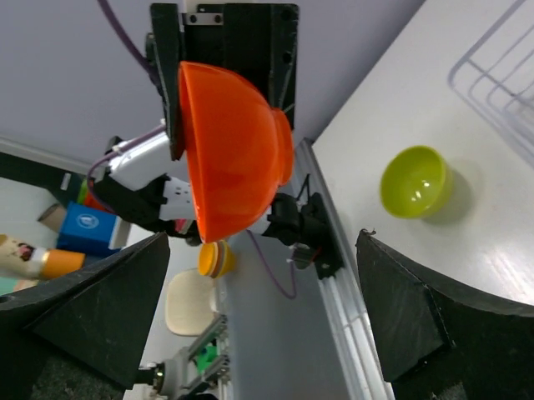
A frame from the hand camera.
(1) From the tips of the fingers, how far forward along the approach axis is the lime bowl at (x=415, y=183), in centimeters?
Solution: 26.9 cm
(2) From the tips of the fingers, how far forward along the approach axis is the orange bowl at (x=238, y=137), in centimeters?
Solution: 4.4 cm
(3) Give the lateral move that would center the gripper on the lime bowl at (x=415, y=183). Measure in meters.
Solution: Right 0.228 m
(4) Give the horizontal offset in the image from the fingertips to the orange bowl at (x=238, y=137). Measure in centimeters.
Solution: Left 1.2 cm
